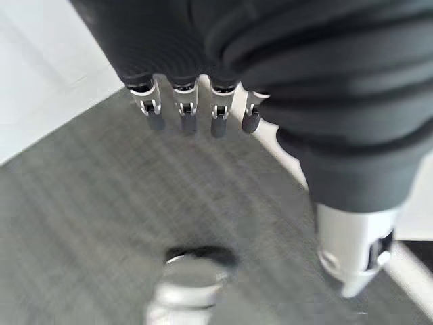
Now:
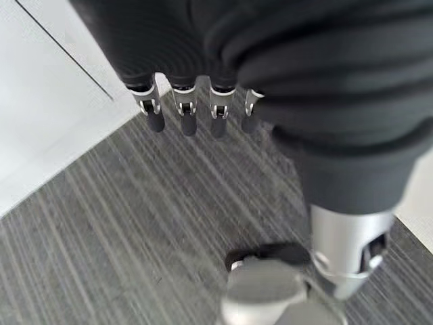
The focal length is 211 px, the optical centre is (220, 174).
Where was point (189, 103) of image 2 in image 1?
on the gripper
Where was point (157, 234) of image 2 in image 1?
[117, 222]
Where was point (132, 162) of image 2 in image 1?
[85, 154]
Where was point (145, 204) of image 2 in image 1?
[102, 195]
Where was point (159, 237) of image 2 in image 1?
[119, 225]
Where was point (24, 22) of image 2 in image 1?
out of view
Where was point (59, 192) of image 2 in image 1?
out of view
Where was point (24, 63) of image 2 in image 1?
out of view
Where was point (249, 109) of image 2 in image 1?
on the gripper
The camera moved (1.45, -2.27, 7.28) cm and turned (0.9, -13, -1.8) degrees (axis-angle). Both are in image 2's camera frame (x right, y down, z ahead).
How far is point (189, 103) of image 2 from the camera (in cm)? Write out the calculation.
Match in image 1: it moves with the camera, so can't triangulate
Depth by eye ≈ 16.3 cm
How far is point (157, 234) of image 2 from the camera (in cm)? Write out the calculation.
Match in image 1: (117, 222)
Lens distortion: small
With the camera's turn undone = (117, 222) rotated by (-0.9, 13, 1.8) degrees = (170, 219)
Disparity in y = 219 - 234 = -15 px
Pixels from centre = 219 - 174 = 45 px
Depth = (focal length * move down - pixels from centre * move ahead) / disparity = (211 * (-2.27) - 45 * 7.28) / (-15) = (-478.97 - 327.6) / (-15) = -806.57 / (-15) = 53.8 cm
